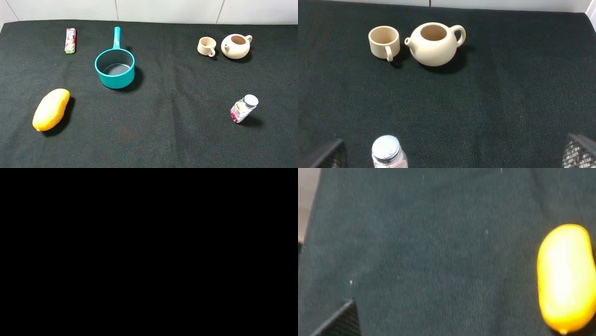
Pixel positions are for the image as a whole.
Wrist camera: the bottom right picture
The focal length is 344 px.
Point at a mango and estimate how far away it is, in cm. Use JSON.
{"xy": [568, 278], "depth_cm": 33.2}
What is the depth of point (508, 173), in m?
0.469
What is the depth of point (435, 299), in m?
0.378
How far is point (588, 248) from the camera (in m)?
0.363
